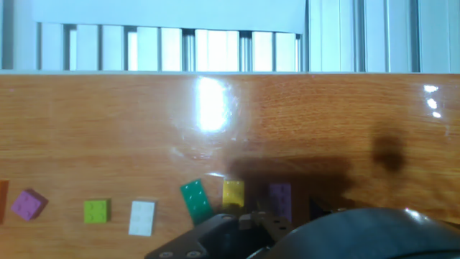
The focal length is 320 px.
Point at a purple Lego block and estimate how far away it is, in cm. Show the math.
Pixel: (280, 189)
Edges: (272, 203), (290, 202)
Size in the image = √((290 - 272)² + (203 - 202)²) = 18 px
Physical size ≈ 1.4 cm
Distance from the camera = focal length · physical size / size in the image = 320 · 1.4 / 18 = 24.9 cm
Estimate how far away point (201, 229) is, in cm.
12.0
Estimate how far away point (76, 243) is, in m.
0.24
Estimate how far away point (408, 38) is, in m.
0.27
